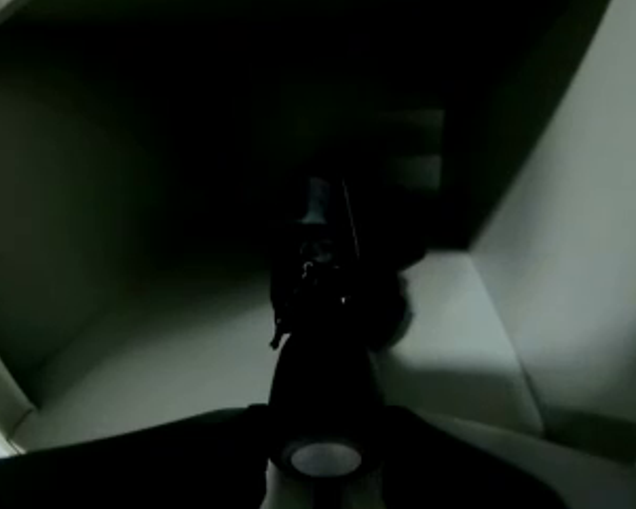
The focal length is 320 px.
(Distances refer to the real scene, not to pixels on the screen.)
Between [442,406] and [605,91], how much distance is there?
0.474ft

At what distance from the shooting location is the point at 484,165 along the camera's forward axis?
0.736ft

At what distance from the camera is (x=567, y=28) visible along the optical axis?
0.092 metres

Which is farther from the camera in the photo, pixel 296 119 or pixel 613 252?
pixel 296 119

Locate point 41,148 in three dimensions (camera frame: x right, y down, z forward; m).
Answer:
(-0.176, -0.067, 0.160)

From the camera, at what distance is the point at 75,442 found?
0.396 ft

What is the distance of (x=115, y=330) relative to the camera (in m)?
0.202

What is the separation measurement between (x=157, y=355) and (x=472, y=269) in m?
0.243

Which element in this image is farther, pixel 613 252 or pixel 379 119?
pixel 379 119

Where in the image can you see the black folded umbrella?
[320, 349]

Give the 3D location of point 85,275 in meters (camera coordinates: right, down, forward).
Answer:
(-0.170, 0.016, 0.204)

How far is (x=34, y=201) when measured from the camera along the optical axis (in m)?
0.160

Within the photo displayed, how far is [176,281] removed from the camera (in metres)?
0.264

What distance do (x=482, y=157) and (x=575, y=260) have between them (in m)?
0.149

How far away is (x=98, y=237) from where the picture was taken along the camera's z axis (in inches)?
8.51

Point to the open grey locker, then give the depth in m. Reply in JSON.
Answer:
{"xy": [172, 349], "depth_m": 0.185}

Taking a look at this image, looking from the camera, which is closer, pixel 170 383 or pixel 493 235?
pixel 170 383

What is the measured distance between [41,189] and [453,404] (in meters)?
0.265

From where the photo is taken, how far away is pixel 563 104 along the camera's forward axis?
0.106m
